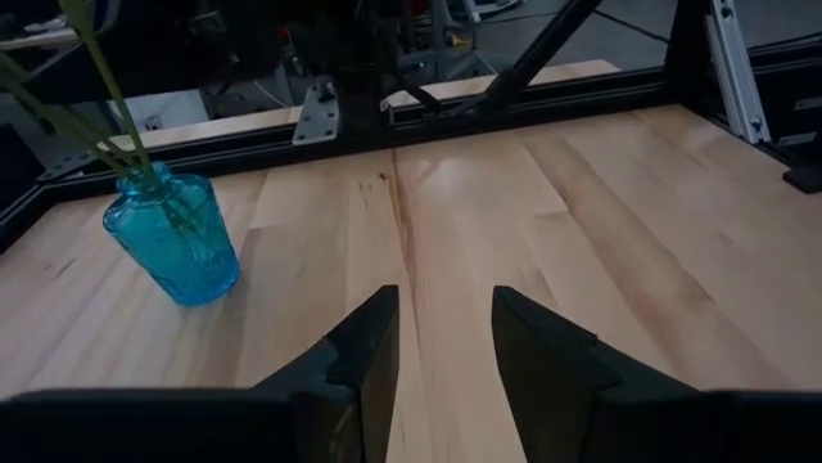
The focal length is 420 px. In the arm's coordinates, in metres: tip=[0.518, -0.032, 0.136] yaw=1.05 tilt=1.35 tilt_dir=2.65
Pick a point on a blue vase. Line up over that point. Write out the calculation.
Blue vase: at (174, 238)
Going straight down, the gripper lands: below the image
Error right in the image: about -0.179 m
Error up in the image: about 0.146 m
Image right, in the arm's axes = (cos(yaw), sin(yaw)) = (cos(1.05), sin(1.05)) = (0.498, 0.867)
Image up, in the arm's axes = (-sin(yaw), cos(yaw)) = (-0.867, 0.498)
Move = error right * image right + error up * image up = -0.179 * (0.498, 0.867) + 0.146 * (-0.867, 0.498) = (-0.216, -0.082) m
Target = tip + move = (0.518, -0.032) + (-0.216, -0.082) = (0.302, -0.114) m
Distance to move = sqrt((-0.216)^2 + (-0.082)^2) = 0.231 m
Lined up to begin with (within 0.02 m)? 0.231 >= 0.02, so no
